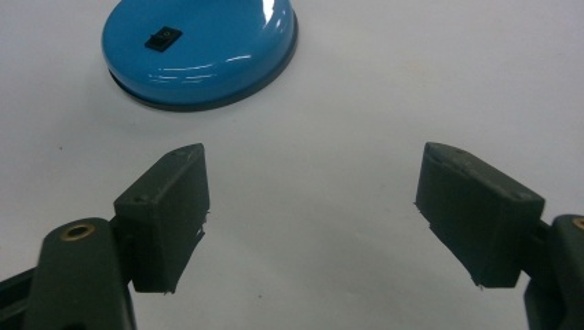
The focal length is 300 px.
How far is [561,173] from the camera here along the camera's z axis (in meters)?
0.16

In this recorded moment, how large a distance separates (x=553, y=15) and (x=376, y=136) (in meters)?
0.18

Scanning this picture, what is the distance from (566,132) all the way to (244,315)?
20.4 centimetres

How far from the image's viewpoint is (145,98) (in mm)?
195

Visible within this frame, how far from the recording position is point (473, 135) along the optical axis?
17.5 cm

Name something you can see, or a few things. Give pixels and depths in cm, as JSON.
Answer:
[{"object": "small black rocker switch", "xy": [163, 37], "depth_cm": 19.4}]

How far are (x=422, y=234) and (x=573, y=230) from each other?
0.09m

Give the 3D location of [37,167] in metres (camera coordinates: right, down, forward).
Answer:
(-0.155, 0.001, 0.181)

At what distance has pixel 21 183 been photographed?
17.6cm

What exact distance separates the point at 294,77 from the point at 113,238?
0.543 feet

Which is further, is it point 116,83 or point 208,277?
point 116,83

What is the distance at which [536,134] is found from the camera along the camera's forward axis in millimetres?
173

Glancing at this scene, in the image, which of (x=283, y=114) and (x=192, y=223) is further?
(x=283, y=114)

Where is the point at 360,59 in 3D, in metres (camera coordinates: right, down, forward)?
(0.048, -0.074, 0.211)

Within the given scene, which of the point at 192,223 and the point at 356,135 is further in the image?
the point at 356,135

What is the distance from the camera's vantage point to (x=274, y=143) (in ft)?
0.59

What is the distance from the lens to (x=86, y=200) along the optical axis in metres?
0.17

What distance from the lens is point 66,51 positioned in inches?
9.24
